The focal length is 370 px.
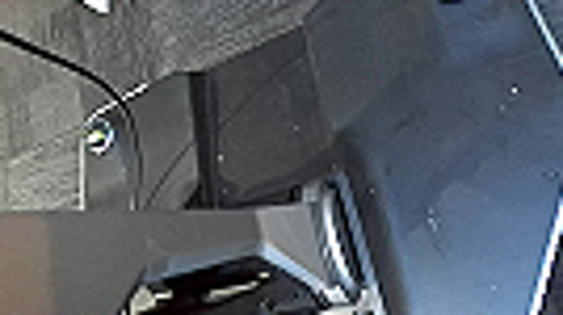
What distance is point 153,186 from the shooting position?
1.739 feet

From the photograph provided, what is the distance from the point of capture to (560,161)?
346mm

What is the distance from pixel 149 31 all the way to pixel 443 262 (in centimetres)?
66.7

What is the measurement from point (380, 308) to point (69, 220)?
1.000 ft

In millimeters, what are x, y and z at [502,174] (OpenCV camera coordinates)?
(213, 17, 362)

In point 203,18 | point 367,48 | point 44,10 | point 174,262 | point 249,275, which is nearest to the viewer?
point 174,262

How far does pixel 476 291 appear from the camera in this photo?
0.346m

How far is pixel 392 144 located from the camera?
409 millimetres

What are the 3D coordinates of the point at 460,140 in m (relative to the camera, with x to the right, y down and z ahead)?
(0.182, -0.017, 0.383)

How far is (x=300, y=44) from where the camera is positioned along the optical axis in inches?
21.20

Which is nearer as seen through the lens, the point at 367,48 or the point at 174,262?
the point at 174,262

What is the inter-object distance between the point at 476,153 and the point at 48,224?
374 millimetres

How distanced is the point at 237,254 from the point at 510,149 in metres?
0.292

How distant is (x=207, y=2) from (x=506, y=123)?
53.4 cm

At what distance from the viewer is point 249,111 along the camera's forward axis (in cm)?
53.7

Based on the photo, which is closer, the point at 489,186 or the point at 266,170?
the point at 489,186

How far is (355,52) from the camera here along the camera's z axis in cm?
45.4

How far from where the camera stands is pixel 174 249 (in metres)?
0.174

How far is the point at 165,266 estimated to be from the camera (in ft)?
0.553

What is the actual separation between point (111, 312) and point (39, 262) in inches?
1.28

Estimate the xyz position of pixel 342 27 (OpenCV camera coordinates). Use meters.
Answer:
(0.076, -0.163, 0.470)

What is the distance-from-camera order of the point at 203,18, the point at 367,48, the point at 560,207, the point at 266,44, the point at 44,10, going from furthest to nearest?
the point at 44,10 → the point at 203,18 → the point at 266,44 → the point at 367,48 → the point at 560,207

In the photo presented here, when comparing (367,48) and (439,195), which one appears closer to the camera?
(439,195)
